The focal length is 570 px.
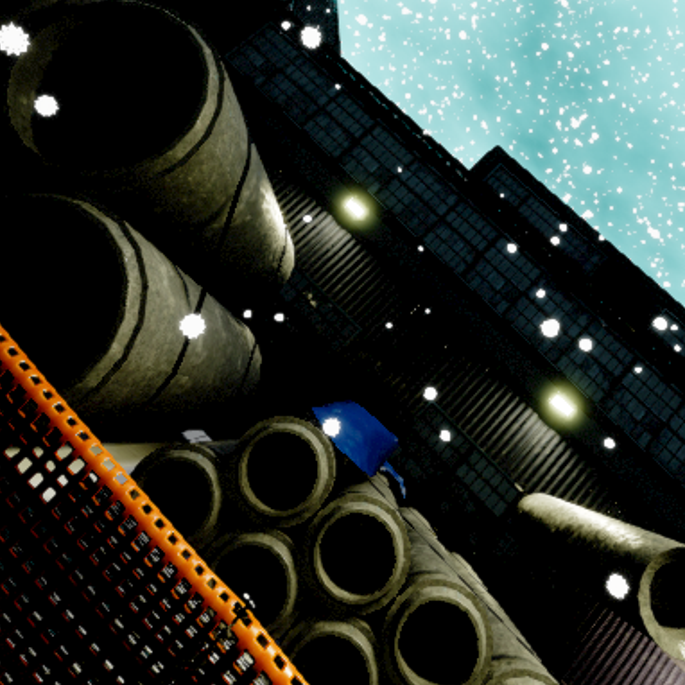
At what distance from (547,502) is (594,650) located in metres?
4.90

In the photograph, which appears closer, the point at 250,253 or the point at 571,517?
the point at 250,253

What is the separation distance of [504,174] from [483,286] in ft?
17.2

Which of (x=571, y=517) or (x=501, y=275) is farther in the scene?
(x=501, y=275)

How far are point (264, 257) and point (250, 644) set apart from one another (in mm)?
6387

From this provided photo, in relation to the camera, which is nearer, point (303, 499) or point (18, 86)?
point (18, 86)

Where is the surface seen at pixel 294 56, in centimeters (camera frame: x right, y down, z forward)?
(-116, -697, 1319)

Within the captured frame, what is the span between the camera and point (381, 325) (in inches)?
475

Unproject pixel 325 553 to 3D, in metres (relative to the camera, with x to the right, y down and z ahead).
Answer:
(-0.15, 2.24, 6.76)

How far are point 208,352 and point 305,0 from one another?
23.3m

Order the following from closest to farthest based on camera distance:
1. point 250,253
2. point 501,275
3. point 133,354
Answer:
point 133,354 → point 250,253 → point 501,275

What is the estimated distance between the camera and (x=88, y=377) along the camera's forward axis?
4810 mm

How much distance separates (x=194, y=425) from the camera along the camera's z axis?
892cm

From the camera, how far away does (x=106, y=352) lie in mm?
4820

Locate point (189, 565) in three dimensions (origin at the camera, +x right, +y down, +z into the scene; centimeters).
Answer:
(-70, 100, 294)

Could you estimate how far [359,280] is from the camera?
1221cm

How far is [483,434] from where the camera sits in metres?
11.7

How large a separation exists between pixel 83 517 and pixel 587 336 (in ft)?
36.4

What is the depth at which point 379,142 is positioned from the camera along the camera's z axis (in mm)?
12790

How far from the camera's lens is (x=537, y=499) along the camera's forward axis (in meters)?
10.9

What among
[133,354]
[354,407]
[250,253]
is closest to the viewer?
[133,354]

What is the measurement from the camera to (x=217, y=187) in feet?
19.5

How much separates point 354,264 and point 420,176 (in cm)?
262
